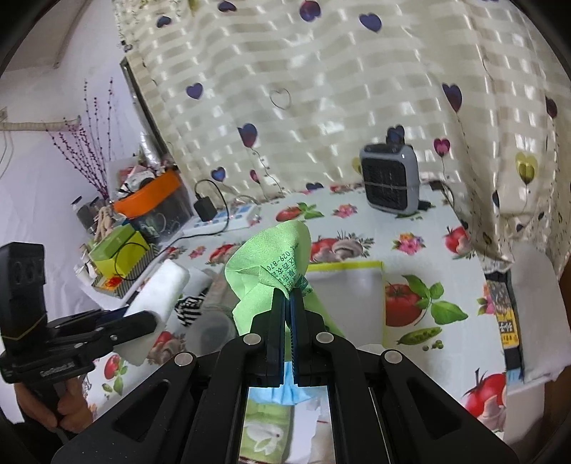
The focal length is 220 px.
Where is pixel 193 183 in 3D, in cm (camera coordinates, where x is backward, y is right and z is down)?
(-68.2, -30.7, -18.8)

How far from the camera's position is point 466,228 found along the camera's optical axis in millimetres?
452

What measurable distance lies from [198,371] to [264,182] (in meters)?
0.60

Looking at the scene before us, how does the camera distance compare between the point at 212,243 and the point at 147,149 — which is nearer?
the point at 212,243

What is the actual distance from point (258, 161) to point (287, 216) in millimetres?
177

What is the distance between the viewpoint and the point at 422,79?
1.002 feet

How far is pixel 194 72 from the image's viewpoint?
43.7 cm

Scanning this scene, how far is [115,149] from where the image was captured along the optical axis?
2.270 ft

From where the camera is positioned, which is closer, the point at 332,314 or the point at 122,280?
the point at 332,314

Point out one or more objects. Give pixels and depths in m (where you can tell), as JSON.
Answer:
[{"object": "green box", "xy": [118, 246], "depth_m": 0.568}, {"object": "green-rimmed tray", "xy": [380, 264], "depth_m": 0.272}, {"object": "green towel", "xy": [266, 428]}, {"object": "green cloth", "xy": [271, 264], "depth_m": 0.127}, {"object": "orange bin", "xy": [150, 195], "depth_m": 0.606}]

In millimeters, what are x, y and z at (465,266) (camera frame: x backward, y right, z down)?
(-232, 258, 38)

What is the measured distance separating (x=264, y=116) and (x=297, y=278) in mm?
466

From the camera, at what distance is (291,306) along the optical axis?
0.351 feet

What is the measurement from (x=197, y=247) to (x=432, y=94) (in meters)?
0.70

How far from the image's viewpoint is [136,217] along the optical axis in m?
0.65

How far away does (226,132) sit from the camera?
0.53m

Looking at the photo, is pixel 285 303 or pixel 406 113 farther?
pixel 406 113

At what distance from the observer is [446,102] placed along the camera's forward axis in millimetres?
303
